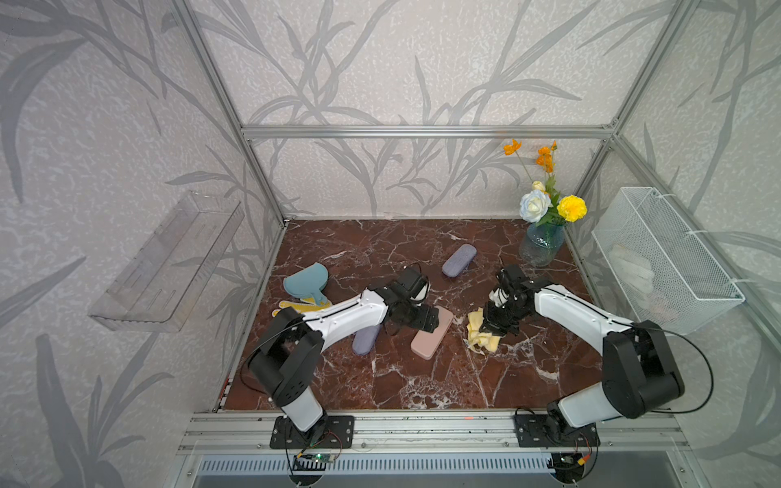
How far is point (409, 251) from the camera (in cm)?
113.4
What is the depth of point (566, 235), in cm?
121.9
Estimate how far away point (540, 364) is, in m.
0.86
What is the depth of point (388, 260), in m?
1.10
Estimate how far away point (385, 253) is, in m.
1.12
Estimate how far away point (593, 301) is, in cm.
101.0
